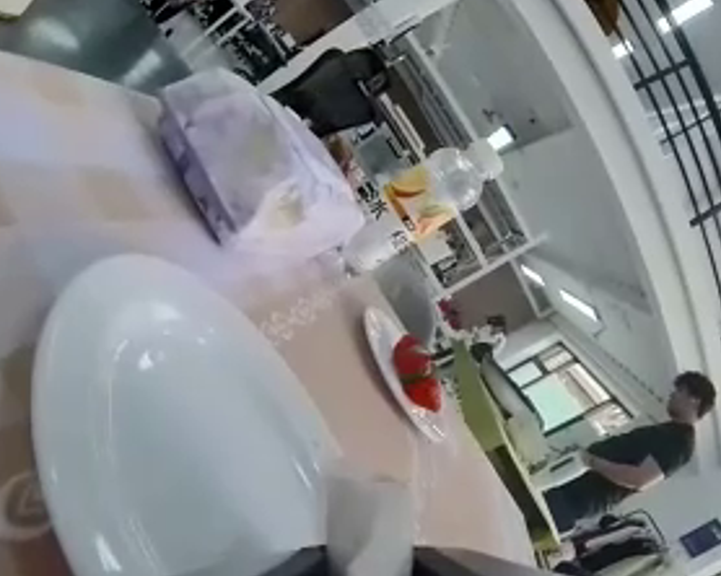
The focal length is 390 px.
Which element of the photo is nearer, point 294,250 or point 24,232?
point 24,232

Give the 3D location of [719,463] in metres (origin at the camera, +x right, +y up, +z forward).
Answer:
(3.923, -1.736, 3.062)

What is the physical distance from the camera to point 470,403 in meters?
1.565

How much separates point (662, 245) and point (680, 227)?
0.679 ft

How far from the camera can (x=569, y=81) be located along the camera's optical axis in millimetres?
2614

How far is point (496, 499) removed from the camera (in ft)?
1.534

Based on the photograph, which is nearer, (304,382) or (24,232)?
(24,232)

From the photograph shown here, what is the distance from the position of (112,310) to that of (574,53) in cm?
343.1

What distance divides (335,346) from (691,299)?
147.04 inches

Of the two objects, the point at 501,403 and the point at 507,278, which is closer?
the point at 501,403

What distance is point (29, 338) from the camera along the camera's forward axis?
91 mm

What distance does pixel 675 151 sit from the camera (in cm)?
278.9

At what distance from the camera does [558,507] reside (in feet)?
4.961

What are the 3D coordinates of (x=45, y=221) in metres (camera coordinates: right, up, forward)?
(-0.109, 0.027, 0.119)

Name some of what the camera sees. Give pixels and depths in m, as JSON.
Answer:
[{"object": "white plate", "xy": [164, 432], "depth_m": 0.109}]

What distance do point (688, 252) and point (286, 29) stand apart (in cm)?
488.3

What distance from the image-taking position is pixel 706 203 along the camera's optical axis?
283.6cm

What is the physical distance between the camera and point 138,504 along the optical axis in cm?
8.3
